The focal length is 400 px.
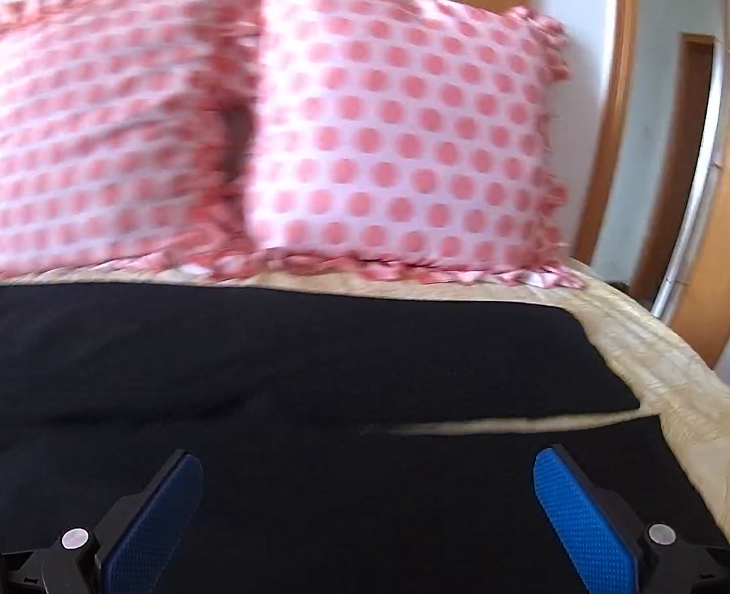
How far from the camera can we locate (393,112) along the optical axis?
1.323 ft

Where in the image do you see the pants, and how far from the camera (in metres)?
(272, 368), 0.262 metres

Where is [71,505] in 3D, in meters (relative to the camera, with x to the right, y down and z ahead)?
(-0.157, 0.105, 0.149)

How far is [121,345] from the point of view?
0.892 feet

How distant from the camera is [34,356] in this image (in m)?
0.25

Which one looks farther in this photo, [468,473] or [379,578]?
[468,473]

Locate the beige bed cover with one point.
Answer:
[721,427]

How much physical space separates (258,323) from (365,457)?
156 mm

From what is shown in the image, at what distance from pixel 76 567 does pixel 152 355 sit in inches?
9.47

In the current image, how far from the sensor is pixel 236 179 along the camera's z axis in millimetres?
496

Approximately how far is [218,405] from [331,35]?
0.40 meters

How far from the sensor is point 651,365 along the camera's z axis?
1.101 ft

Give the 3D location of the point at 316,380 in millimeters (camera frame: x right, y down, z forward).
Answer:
(-32, 54, 256)

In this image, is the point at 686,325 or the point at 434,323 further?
the point at 686,325

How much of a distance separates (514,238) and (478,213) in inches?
2.57

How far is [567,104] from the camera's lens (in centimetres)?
57.4

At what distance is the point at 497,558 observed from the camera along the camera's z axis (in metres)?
0.16

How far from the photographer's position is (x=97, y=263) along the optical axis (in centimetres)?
41.1

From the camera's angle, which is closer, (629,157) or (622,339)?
(622,339)
